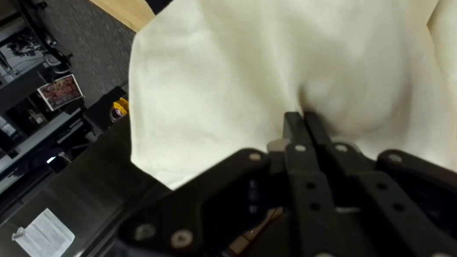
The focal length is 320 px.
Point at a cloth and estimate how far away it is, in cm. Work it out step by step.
Pixel: (295, 35)
Opposite edges: (129, 70), (435, 60)
Span in the image = √((435 - 129)² + (70 - 60)²) = 306 px
True span ≈ 17.7 cm
Depth = focal length × true span / span in the image = 320 × 17.7 / 306 = 18.5 cm
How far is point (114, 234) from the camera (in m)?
1.816
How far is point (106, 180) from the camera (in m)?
2.021
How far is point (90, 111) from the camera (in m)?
3.024
